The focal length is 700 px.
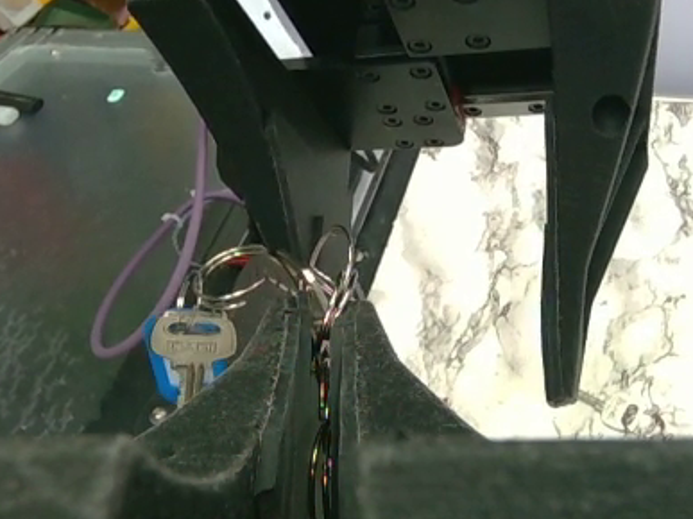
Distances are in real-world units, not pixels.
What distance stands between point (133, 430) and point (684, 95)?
59.9 cm

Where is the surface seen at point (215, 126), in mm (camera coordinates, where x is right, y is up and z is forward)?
(-33, 34, 175)

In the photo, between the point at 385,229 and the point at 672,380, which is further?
the point at 385,229

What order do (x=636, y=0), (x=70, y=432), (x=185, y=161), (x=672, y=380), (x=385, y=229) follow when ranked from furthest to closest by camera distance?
(x=185, y=161) > (x=385, y=229) > (x=70, y=432) > (x=672, y=380) > (x=636, y=0)

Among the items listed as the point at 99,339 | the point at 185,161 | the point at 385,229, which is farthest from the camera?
the point at 185,161

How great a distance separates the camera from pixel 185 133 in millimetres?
713

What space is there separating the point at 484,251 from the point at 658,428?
18.2cm

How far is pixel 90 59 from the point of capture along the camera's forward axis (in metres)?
0.861

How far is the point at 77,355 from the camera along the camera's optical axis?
523mm

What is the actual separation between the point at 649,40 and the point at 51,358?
493mm

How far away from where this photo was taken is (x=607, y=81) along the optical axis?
0.140 metres

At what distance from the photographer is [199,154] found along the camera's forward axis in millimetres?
656

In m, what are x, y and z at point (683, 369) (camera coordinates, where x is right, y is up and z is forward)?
(0.214, -0.070, 0.444)

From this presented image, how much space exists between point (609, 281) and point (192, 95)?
408 mm

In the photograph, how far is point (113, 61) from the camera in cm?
84.8

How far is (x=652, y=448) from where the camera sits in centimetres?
3.3

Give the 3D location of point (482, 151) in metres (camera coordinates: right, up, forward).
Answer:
(0.124, 0.099, 0.632)

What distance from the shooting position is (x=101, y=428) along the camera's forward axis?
475 mm

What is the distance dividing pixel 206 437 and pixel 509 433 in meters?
0.383

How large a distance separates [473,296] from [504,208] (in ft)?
0.327

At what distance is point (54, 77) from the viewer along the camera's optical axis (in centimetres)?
84.4

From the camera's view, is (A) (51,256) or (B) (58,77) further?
(B) (58,77)

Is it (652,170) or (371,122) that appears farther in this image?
(652,170)
